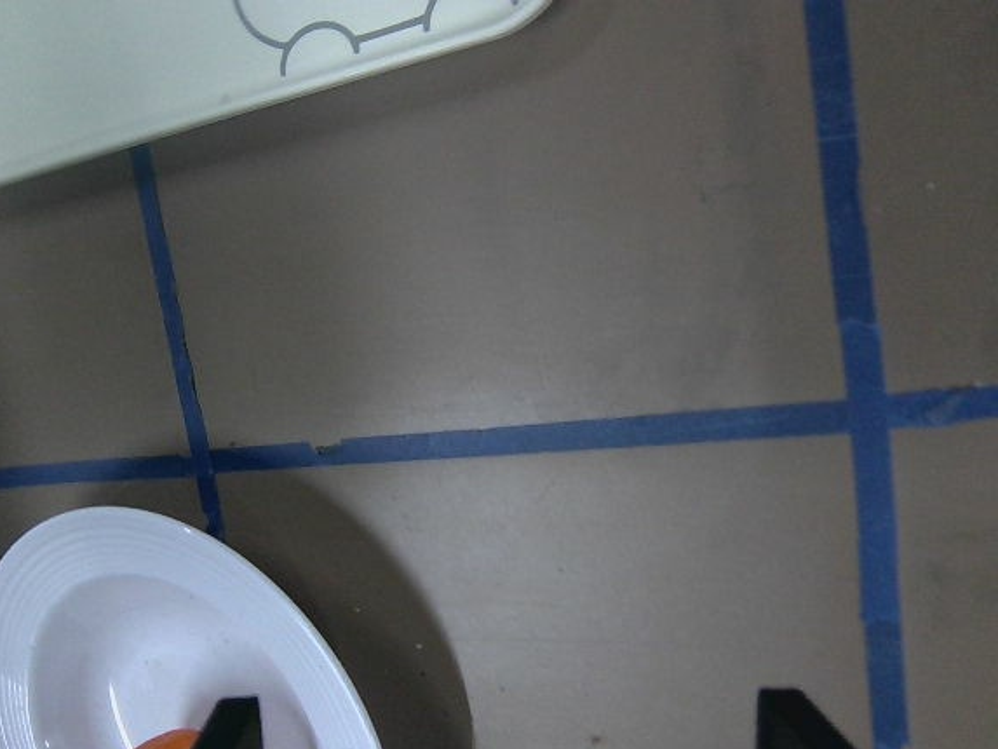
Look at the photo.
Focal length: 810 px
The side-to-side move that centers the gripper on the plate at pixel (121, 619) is 6.0 inches left.
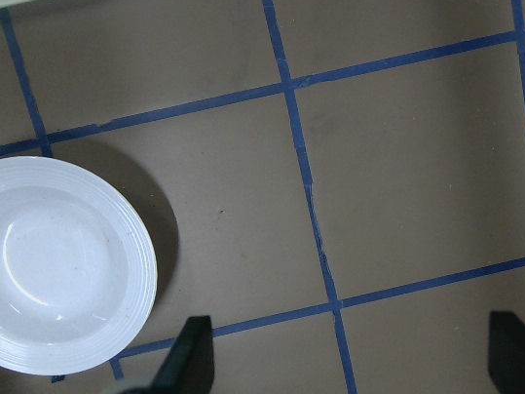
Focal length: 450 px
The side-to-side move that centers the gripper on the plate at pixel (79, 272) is 9.9 inches left.
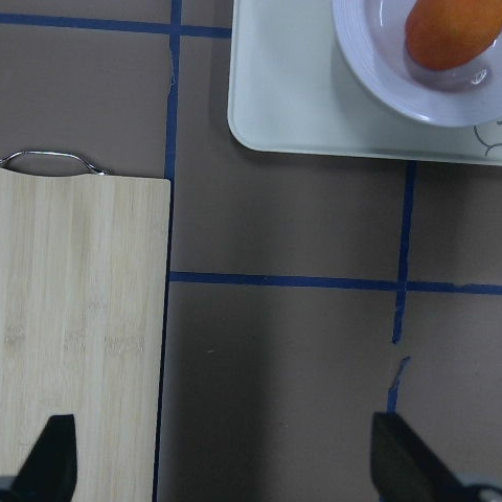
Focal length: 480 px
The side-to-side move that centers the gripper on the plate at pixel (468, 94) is 9.9 inches right.
